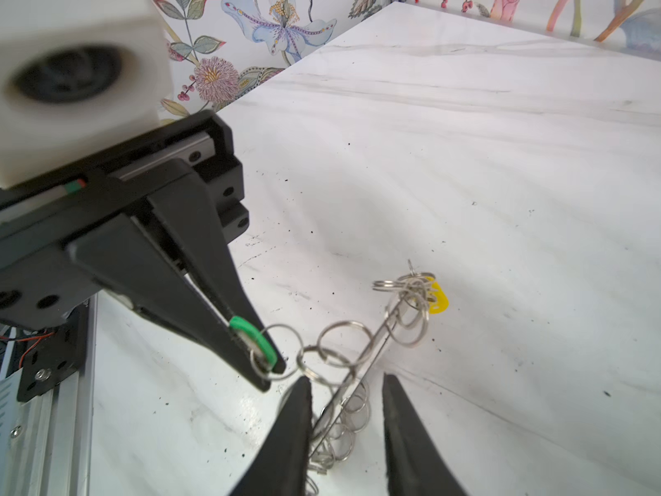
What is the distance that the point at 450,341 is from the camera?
0.719ft

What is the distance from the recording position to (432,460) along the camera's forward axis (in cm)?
6.2

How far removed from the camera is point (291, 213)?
348mm

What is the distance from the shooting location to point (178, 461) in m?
0.242

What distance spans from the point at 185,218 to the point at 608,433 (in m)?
0.260

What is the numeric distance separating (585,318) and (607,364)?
0.030 m

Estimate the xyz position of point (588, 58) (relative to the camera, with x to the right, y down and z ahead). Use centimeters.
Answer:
(32.9, -22.5, 32.4)

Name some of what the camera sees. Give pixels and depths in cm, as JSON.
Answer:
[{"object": "yellow-tagged key", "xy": [441, 299], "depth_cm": 23.8}]

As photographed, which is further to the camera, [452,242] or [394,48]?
[394,48]

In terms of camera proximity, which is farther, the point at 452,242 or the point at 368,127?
the point at 368,127

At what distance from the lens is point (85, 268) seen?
94 millimetres

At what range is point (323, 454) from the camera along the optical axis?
211 mm

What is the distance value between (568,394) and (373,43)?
57.5 cm

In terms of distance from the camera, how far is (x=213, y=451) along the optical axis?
0.778ft

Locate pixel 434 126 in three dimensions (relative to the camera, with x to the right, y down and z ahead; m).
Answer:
(0.136, -0.149, 0.349)

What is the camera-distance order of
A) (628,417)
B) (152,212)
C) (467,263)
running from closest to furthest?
(152,212), (628,417), (467,263)

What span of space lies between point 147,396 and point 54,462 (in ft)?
0.310

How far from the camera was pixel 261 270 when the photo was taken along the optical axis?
0.317m
